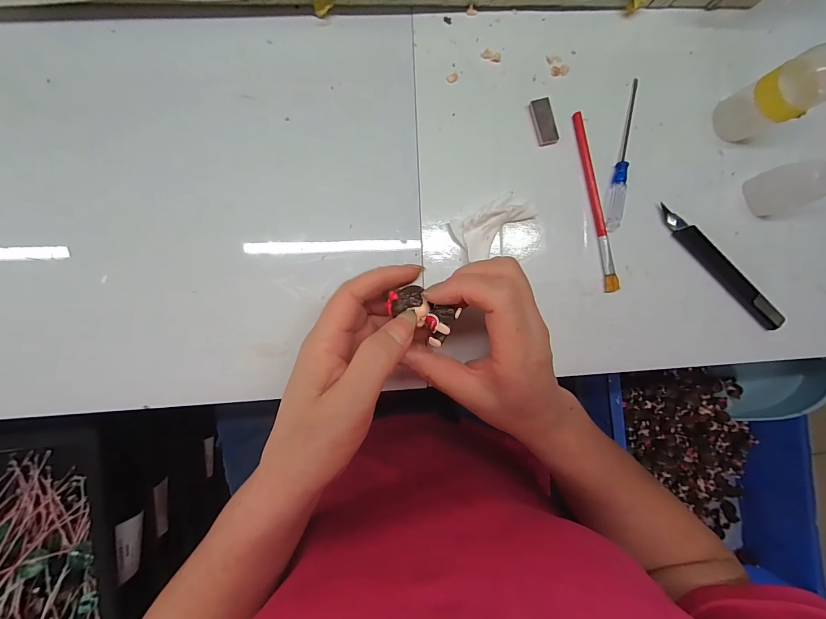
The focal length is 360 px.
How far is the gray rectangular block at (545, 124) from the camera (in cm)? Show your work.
Edges: (538, 99), (550, 145)
Real size across the line of sight ~ 3.7 cm
Size in pixels = sqrt((550 - 538)**2 + (145 - 99)**2) = 48 px
Depth = focal length * real size / size in pixels = 360 * 3.7 / 48 = 27.8 cm
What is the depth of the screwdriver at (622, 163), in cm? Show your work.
Edges: (635, 78), (610, 232)
Real size across the line of sight ~ 12.5 cm
Size in pixels = sqrt((635 - 610)**2 + (232 - 78)**2) = 156 px
Depth = focal length * real size / size in pixels = 360 * 12.5 / 156 = 28.8 cm
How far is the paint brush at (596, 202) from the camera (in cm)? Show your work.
Edges: (579, 111), (613, 292)
Real size across the line of sight ~ 14.8 cm
Size in pixels = sqrt((613 - 579)**2 + (292 - 111)**2) = 184 px
Depth = focal length * real size / size in pixels = 360 * 14.8 / 184 = 29.0 cm
